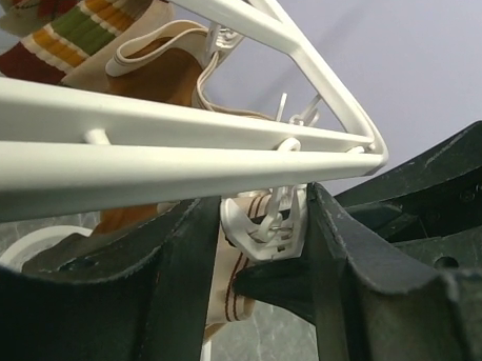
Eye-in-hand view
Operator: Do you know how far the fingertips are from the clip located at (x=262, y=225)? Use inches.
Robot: 0.6 inches away.
